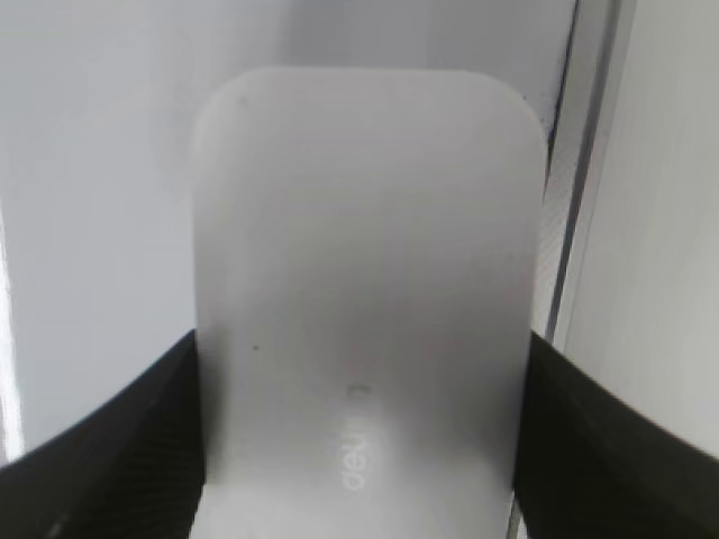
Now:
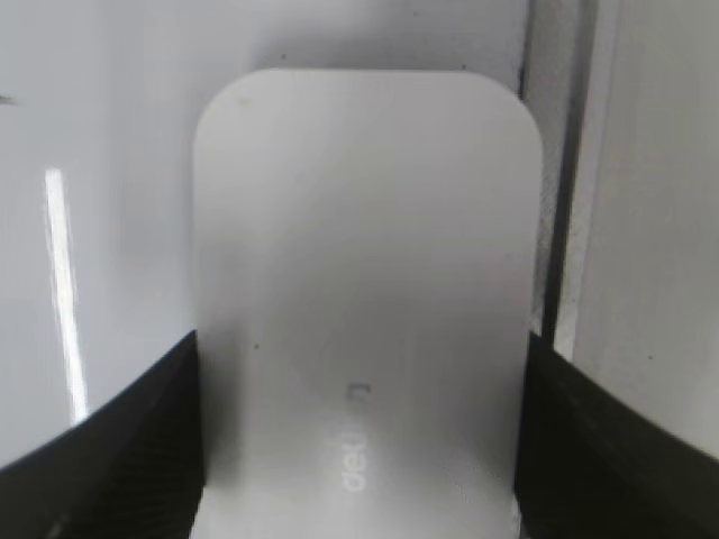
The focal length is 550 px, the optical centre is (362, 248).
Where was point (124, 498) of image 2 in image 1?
on the gripper
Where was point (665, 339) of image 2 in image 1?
[646, 185]
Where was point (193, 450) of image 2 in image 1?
on the gripper
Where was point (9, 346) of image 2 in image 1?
[159, 176]
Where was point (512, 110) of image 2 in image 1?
moved
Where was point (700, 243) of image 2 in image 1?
[675, 115]
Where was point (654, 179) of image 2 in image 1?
[649, 67]
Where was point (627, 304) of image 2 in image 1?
[623, 159]
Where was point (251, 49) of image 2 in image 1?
out of view
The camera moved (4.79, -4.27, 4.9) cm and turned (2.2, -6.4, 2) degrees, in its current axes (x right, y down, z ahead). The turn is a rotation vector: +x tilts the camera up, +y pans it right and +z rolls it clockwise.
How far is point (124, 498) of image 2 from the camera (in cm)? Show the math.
Same point in image 1: it moves with the camera, so can't triangulate
Estimated depth ≈ 6.9 cm
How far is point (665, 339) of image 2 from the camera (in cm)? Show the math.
Same point in image 1: (646, 185)
Lens distortion: small
Without the rotation = (646, 185) rotated by (-2.2, 6.4, -2) degrees = (725, 191)
Shift in y = 191 - 339 = -148 px
Pixels from centre = 191 - 248 = -57 px
Depth = (focal length × move down - pixels from centre × move ahead) / shift = (550 × (-4.27) - (-57) × 4.9) / (-148) = (-2348.5 - (-279.3)) / (-148) = -2069.2 / (-148) = 14.0 cm
